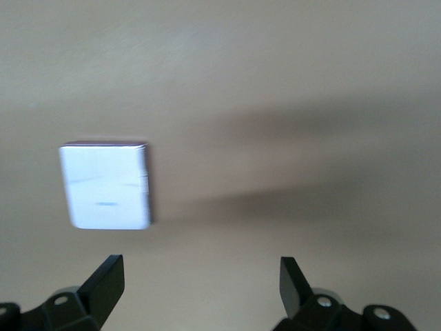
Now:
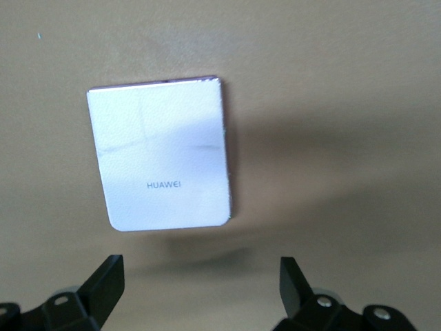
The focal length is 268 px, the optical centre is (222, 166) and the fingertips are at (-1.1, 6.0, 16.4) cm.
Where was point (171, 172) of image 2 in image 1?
[111, 197]
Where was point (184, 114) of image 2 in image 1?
[119, 164]
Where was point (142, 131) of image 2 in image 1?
[93, 172]
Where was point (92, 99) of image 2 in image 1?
[63, 152]
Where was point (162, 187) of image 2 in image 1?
[105, 205]
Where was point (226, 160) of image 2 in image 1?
[145, 191]
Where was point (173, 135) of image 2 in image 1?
[112, 176]
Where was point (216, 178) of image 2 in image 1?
[137, 202]
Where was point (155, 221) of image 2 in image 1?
[102, 225]
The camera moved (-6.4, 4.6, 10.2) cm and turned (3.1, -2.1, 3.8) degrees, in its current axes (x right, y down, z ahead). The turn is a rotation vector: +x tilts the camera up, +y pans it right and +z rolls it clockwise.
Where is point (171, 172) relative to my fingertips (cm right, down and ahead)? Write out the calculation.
Match in image 1: (111, 197)
Lens distortion: small
With the camera's turn undone = (111, 197) rotated by (-3.1, 2.1, -3.8) degrees = (124, 218)
Parallax in x = 124 - 171 = -47 px
Pixels from centre = 124 - 222 = -98 px
Depth = (focal length × move right - pixels from centre × move ahead) / parallax = (268 × (-6.4) - (-98) × 10.2) / (-47) = (-1715.2 - (-999.6)) / (-47) = -715.6 / (-47) = 15.2 cm
Right of the camera = (x - centre x) × depth / focal length = (171 - 222) × 15.2 / 268 = -2.9 cm
Down from the camera = (y - centre y) × depth / focal length = (172 - 166) × 15.2 / 268 = 0.3 cm
Offset = (right, down, depth) - fingertips = (-2.9, 0.3, 15.2) - (-1.1, 6.0, 16.4) = (-1.8, -5.7, -1.2) cm
Between the fingers? no
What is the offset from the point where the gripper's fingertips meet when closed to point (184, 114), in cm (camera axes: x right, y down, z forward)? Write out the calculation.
Match in image 1: (119, 164)
Lens distortion: small
With the camera's turn undone = (119, 164) rotated by (-3.1, 2.1, -3.8) degrees = (131, 185)
Parallax in y = 185 - 114 = 71 px
Pixels from centre = 185 - 166 = 19 px
Depth = (focal length × move down - pixels from centre × move ahead) / parallax = (268 × 4.6 - 19 × 10.2) / 71 = (1232.8 - 193.8) / 71 = 1039 / 71 = 14.6 cm
Right of the camera = (x - centre x) × depth / focal length = (184 - 222) × 14.6 / 268 = -2.1 cm
Down from the camera = (y - centre y) × depth / focal length = (114 - 166) × 14.6 / 268 = -2.8 cm
Offset = (right, down, depth) - fingertips = (-2.1, -2.8, 14.6) - (-1.1, 6.0, 16.4) = (-1.0, -8.8, -1.8) cm
Between the fingers? no
